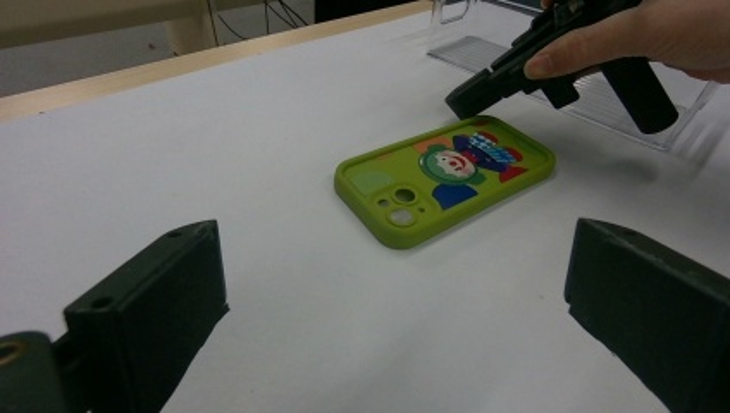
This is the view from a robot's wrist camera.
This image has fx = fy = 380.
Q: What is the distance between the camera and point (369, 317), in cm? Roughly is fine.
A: about 18 centimeters
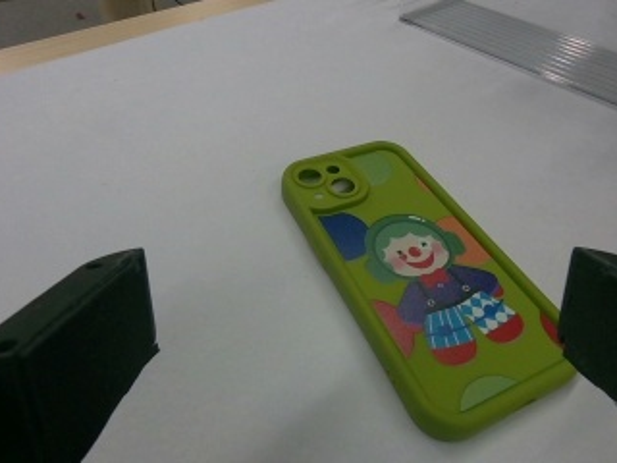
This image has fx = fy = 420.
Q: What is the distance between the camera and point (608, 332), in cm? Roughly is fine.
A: about 6 centimeters
